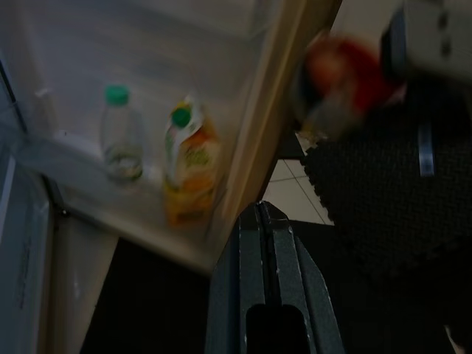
the carton width estimate = 6.7 centimeters
the carton depth estimate = 37.0 centimeters
